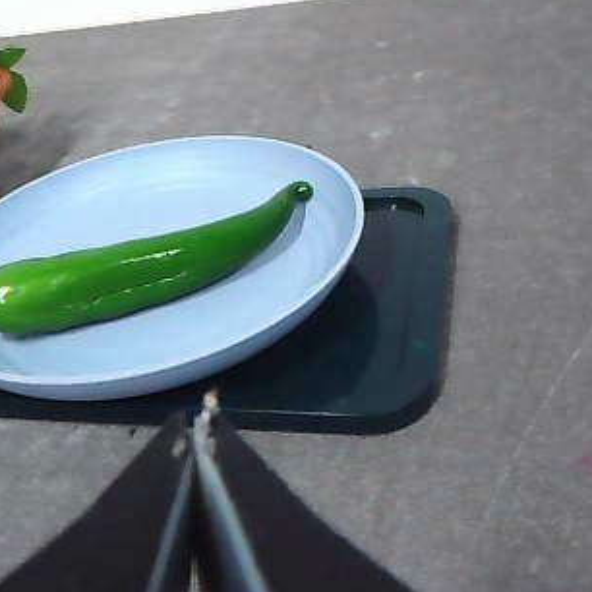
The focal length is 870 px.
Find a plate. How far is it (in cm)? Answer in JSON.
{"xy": [169, 184], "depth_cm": 45.8}
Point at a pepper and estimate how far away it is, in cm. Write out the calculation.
Pixel: (91, 285)
Endpoints: (126, 241), (144, 307)
Apparent size = √((144 − 126)² + (307 − 241)²) = 68 px
Real size ≈ 2.8 cm
Depth = focal length × real size / apparent size = 870 × 2.8 / 68 = 35.8 cm
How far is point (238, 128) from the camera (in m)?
0.539
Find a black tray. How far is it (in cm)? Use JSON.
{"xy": [358, 368], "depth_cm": 32.0}
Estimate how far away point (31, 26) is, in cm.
81.8
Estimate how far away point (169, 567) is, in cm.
9.7
